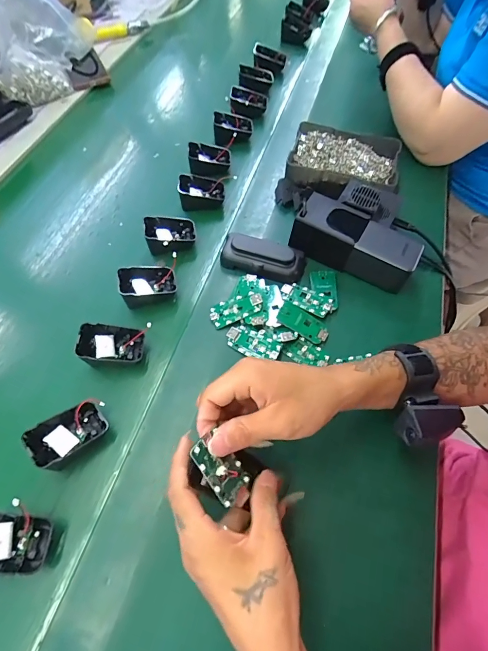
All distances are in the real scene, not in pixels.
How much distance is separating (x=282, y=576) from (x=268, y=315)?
259mm

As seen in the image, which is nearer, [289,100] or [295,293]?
[295,293]

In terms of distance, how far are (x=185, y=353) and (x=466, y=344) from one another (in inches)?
11.42

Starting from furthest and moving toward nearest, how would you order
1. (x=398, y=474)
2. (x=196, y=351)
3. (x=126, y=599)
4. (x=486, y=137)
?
1. (x=486, y=137)
2. (x=196, y=351)
3. (x=398, y=474)
4. (x=126, y=599)

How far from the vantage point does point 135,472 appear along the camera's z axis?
1.124ft

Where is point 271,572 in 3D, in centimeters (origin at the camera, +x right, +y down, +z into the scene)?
(1.8, 16.6, 24.2)

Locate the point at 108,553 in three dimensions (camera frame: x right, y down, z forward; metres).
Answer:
(-0.117, 0.197, 0.312)

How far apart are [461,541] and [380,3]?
31.78 inches

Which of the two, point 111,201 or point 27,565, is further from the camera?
point 111,201

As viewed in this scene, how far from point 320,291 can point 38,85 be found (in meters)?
0.679

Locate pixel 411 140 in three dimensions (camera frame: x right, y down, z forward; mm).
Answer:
(273, -302, 589)

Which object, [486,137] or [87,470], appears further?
[486,137]

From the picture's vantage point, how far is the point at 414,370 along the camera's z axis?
325mm

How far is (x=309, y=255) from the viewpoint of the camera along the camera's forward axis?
49.3 cm

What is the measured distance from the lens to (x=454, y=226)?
2.153 ft

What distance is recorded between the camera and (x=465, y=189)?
62.9cm

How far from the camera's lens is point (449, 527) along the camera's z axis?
400 millimetres

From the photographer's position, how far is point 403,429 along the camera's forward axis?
31.0 cm

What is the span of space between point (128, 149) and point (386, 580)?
705 mm

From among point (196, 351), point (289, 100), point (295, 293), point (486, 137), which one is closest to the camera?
point (196, 351)

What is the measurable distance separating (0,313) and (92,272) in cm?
12.2

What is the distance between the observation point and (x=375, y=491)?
0.342 m

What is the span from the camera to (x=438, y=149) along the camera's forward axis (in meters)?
0.580
